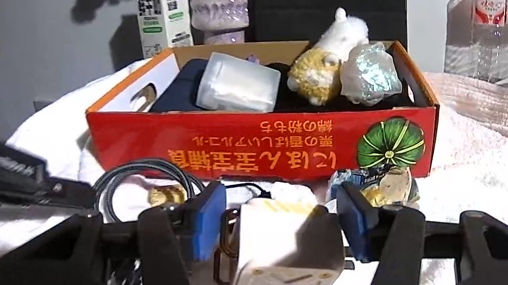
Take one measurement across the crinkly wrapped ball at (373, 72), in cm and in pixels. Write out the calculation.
Real span ≈ 5.7 cm
Edges: (341, 83), (394, 65)
Span in the image = sqrt((394 - 341)^2 + (83 - 65)^2) = 56 px
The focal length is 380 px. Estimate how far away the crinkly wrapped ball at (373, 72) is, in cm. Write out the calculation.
Distance = focal length * real span / span in the image = 380 * 5.7 / 56 = 38.7 cm
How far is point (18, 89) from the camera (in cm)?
120.0
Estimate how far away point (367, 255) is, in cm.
9.6
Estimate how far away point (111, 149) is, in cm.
34.0
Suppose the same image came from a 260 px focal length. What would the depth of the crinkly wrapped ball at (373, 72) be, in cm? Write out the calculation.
Distance = focal length * real span / span in the image = 260 * 5.7 / 56 = 26.5 cm
